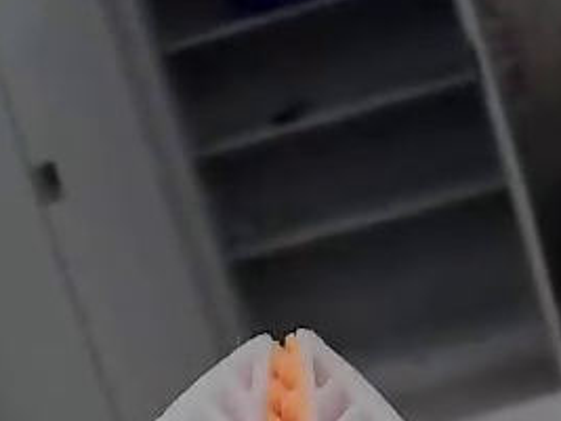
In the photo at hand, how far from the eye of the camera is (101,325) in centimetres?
382.8

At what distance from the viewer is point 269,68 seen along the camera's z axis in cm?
394.7

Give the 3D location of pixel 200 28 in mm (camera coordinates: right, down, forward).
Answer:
(-271, -617, 3928)

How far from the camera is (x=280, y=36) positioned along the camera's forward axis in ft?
12.86

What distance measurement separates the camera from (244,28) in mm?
3733

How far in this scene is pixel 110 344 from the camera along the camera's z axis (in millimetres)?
3837

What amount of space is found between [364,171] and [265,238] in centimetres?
40.5

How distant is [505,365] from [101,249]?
53.86 inches

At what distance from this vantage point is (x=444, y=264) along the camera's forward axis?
396.9 cm

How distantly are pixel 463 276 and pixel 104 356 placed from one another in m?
1.25

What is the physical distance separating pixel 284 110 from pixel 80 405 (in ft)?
4.01

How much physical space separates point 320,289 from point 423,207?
1.598 feet

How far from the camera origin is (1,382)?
3910 mm

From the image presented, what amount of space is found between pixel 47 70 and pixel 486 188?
148.0 cm

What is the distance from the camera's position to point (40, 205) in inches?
148.94

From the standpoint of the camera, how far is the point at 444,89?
385.3 centimetres

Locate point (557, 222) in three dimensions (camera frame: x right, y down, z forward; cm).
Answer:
(101.4, 4.6, 416.2)

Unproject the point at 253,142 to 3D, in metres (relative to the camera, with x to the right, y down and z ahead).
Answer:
(-0.091, -0.228, 3.907)
